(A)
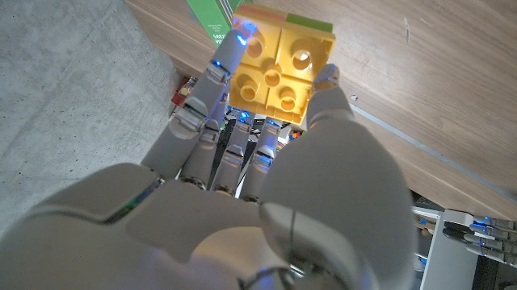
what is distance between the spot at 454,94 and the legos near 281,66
350 mm

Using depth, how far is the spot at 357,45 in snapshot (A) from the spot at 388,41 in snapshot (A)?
43 mm

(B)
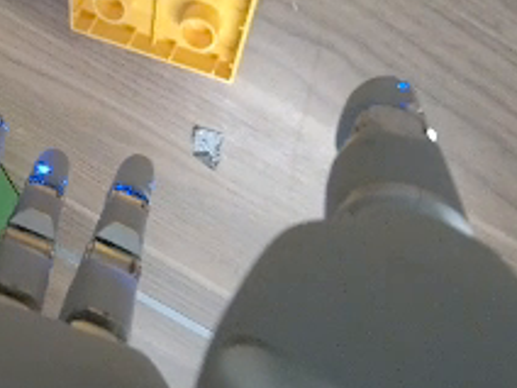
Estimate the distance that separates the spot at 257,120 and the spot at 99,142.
98 mm

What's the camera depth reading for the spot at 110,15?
184 mm

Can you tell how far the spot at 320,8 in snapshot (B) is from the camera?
204 mm

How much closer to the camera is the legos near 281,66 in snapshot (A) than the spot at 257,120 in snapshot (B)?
126 mm

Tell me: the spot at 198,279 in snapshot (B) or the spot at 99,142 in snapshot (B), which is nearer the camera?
the spot at 99,142 in snapshot (B)

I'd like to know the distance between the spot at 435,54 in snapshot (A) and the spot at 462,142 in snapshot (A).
242 mm

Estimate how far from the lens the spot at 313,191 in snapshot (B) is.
284 mm

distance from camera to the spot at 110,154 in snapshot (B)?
302 mm

